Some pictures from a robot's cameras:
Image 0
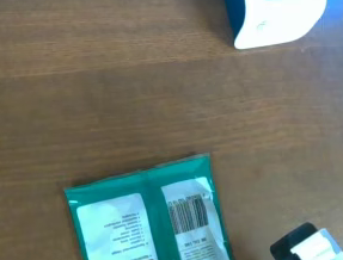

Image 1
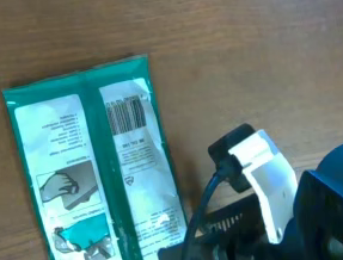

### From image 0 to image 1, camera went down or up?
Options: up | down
down

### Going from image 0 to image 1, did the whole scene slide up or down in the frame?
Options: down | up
up

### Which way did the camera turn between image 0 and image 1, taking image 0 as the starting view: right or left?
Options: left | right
right

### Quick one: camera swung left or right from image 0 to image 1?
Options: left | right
right

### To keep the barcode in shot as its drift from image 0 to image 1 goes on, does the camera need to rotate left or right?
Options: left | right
left

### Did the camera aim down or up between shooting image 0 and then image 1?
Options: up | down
down

